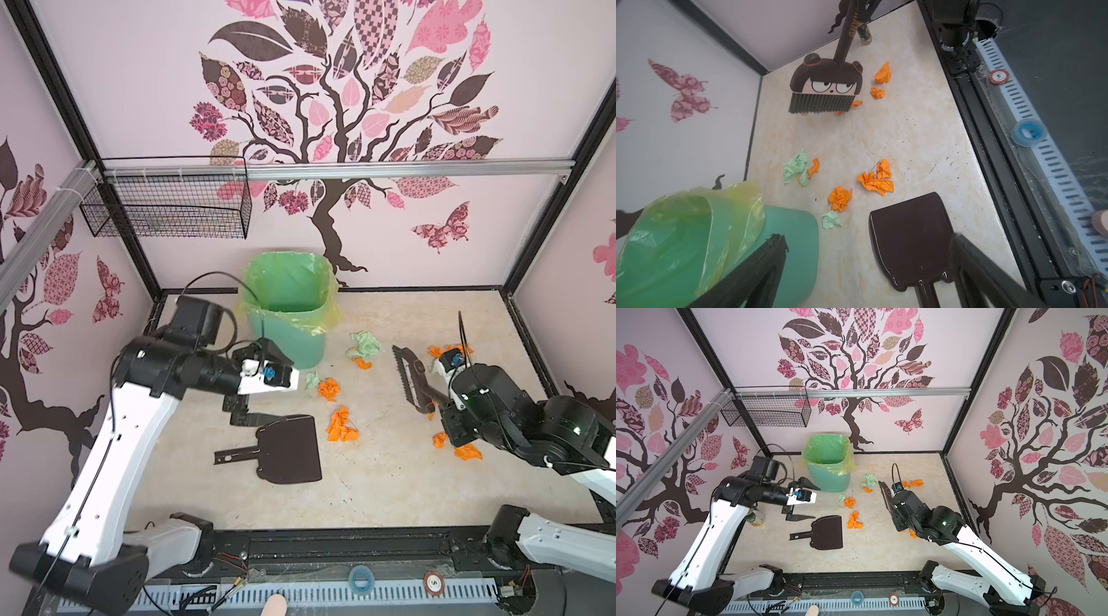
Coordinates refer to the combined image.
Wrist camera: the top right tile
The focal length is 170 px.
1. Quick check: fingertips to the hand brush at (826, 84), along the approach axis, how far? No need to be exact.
About 29 cm, forward only.
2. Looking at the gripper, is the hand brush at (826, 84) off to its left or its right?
The hand brush at (826, 84)? left.
